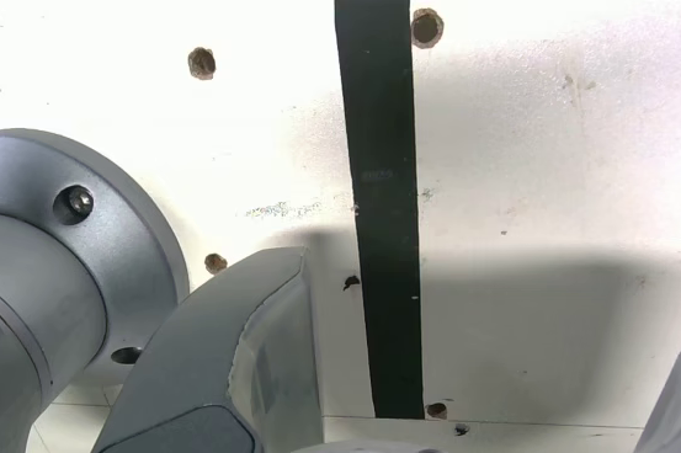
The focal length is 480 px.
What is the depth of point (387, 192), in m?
0.151
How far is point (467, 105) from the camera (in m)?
0.134
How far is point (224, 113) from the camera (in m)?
0.147
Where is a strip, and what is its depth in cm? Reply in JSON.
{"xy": [372, 27], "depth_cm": 12.9}
